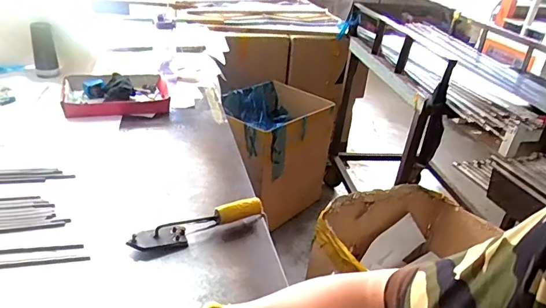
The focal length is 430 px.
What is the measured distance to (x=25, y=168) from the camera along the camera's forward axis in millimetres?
1016

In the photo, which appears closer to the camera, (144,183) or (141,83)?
(144,183)

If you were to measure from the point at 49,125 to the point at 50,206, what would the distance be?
38.8 centimetres

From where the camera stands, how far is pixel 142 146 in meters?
1.173

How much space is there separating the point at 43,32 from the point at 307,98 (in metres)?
1.314

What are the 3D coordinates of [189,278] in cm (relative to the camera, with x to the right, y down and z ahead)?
(-14.7, 21.8, 74.9)

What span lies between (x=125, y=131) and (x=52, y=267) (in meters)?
0.555

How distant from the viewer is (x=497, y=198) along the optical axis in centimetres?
114.7

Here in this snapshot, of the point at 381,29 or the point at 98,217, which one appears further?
the point at 381,29

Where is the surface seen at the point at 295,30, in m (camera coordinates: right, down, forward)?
(0.138, -0.764, 2.637)

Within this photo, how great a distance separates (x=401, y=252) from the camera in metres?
1.631

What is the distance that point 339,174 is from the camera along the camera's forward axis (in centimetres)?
241.0

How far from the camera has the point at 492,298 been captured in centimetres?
28.5

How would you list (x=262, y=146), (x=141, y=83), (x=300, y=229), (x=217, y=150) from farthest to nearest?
(x=300, y=229)
(x=262, y=146)
(x=141, y=83)
(x=217, y=150)

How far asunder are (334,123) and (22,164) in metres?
2.062

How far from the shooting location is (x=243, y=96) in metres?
2.232

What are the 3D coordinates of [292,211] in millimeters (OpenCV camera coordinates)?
(101, 298, 2231)

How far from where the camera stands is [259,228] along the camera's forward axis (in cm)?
88.9

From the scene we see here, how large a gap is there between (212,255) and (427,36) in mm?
1950

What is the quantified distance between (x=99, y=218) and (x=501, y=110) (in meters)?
1.232

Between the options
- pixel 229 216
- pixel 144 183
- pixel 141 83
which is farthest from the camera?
pixel 141 83

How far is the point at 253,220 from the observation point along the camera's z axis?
910mm

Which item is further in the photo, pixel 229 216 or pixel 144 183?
pixel 144 183
